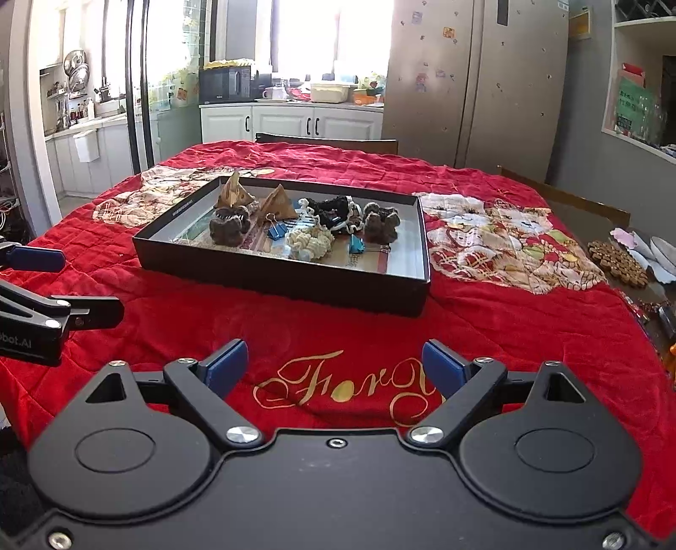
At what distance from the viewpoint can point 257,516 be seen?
3.5 centimetres

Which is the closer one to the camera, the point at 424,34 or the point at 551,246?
the point at 551,246

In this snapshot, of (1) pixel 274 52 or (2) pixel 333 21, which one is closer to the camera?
(2) pixel 333 21

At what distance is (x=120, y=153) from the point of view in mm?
2087

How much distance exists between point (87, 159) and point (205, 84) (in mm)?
1396

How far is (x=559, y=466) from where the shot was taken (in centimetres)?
3.8

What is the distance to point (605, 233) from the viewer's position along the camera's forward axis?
1.795ft

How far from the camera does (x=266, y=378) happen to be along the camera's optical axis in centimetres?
21.8

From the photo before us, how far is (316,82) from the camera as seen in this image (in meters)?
1.890

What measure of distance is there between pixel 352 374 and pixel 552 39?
1745 millimetres

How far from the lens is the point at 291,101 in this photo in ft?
6.109

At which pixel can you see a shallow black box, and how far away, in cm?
(275, 277), 28.8 cm

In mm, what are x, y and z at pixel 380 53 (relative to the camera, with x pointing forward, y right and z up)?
(1876, 322, 1524)

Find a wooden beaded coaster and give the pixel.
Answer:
(619, 262)

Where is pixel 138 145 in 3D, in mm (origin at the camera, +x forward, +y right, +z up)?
(1682, -1308, 801)

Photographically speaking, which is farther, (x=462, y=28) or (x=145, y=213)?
(x=462, y=28)

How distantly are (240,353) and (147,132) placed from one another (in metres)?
2.154

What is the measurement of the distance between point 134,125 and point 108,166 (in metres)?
1.009

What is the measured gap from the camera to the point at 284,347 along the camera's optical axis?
24.5 centimetres
